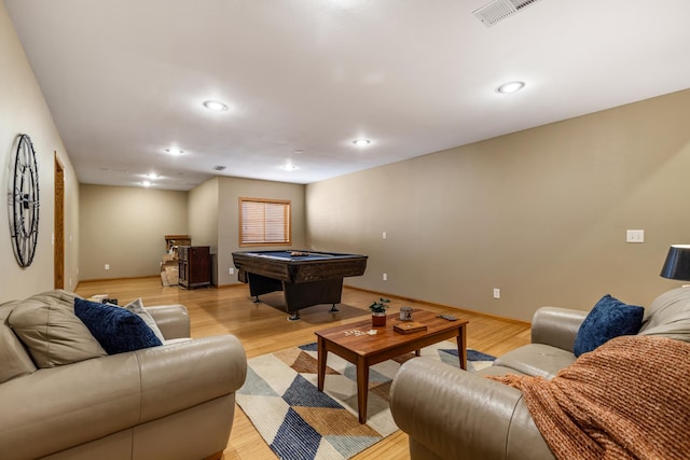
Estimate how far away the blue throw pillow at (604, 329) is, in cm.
144.2
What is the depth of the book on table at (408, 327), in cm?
228.3
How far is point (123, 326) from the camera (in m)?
1.355
